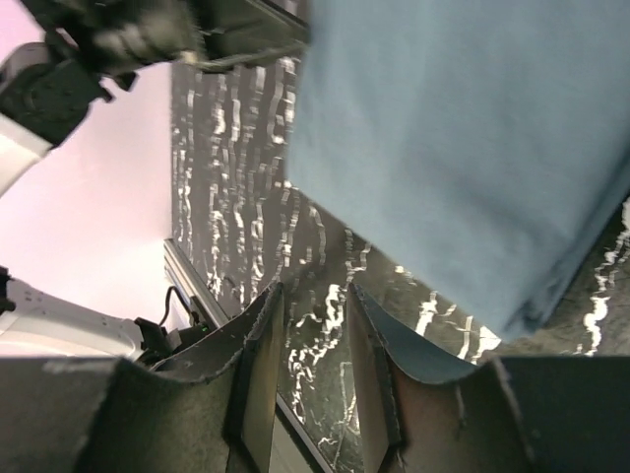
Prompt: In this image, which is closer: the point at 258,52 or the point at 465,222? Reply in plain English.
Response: Comparing how far the point at 258,52 and the point at 465,222 are from the camera, the nearer is the point at 465,222.

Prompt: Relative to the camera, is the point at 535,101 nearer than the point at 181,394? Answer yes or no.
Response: No.

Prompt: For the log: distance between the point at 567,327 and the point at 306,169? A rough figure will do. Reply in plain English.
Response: distance from the point at 567,327 to the point at 306,169 is roughly 22cm

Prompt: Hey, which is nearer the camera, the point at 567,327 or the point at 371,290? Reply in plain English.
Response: In this photo, of the point at 567,327 and the point at 371,290, the one closer to the camera is the point at 567,327.

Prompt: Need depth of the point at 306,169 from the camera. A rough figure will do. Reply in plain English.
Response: The photo places the point at 306,169 at a depth of 33cm.

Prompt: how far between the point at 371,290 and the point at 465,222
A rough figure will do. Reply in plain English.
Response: distance from the point at 371,290 to the point at 465,222 is roughly 14cm

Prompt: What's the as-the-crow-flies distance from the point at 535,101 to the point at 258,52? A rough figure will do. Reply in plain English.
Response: Measured point to point, the point at 535,101 and the point at 258,52 are 21cm apart.

